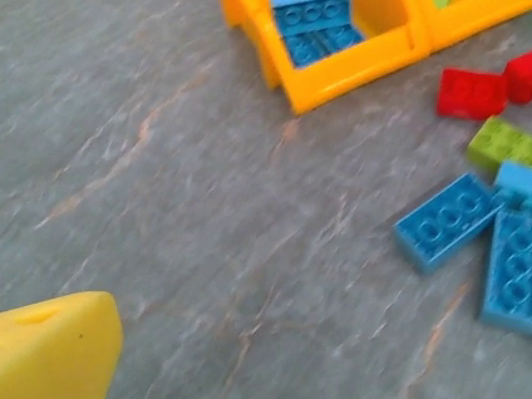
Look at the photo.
Would packing the lime green lego at [498, 142] away shrink the tally of items right of the gripper in the camera's view? -> yes
Scanning this photo from top to bottom, which do you reach first, the lime green lego at [498, 142] or the blue lego at [515, 303]? -> the lime green lego
If I widen the canvas only on the side where the blue brick at [456, 215] lies relative to the gripper, do I extend the right or left edge? -> right
